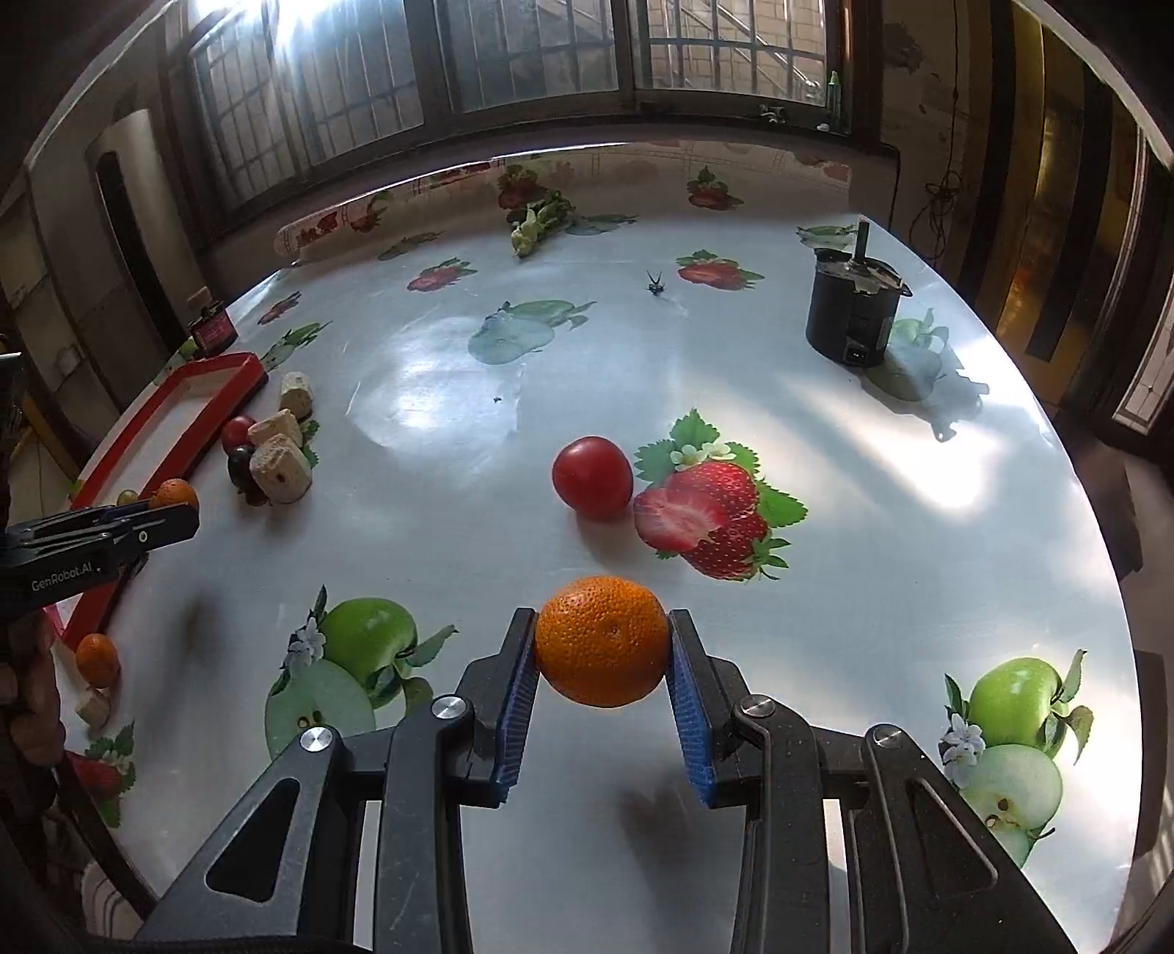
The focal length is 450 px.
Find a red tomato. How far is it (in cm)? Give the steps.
Location: (593, 472)
Opposite edges: (564, 448), (624, 508)
Apparent span = √((624 − 564)² + (508 − 448)²) = 85 px
Actual span ≈ 3.4 cm
Depth = focal length × actual span ÷ apparent span = 450 × 3.4 ÷ 85 = 18.0 cm
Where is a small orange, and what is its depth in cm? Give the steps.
Location: (601, 634)
Opposite edges: (536, 641), (669, 641)
Apparent span = 669 − 536 = 133 px
Actual span ≈ 3.2 cm
Depth = focal length × actual span ÷ apparent span = 450 × 3.2 ÷ 133 = 10.8 cm
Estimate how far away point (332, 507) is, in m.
0.207
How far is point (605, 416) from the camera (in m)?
0.229
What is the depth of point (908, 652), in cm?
13.5
